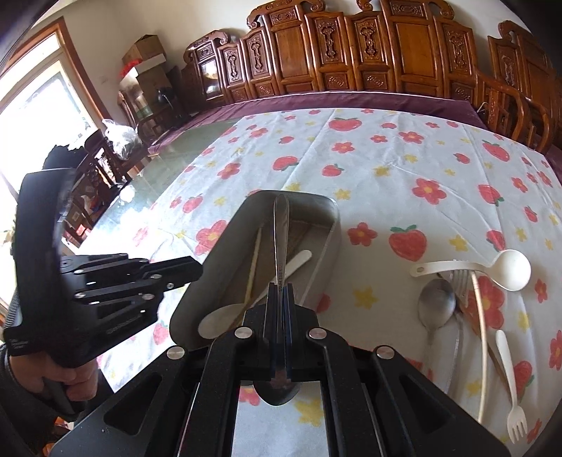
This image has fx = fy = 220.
In camera coordinates, the point at x=153, y=245 has a depth of 14 inches.
The point at x=247, y=69 sits deeper in the scene than the point at x=214, y=269, by 35 inches.
Between the point at x=398, y=306 and the point at x=214, y=269, the distance is 8 inches.
The distance separating the point at x=153, y=245 and the point at x=446, y=348 is roughly 19 inches.
Of the point at x=386, y=183 and the point at x=398, y=306, the camera is farther from the point at x=386, y=183.
The picture puts the point at x=446, y=348 at a depth of 6 inches.
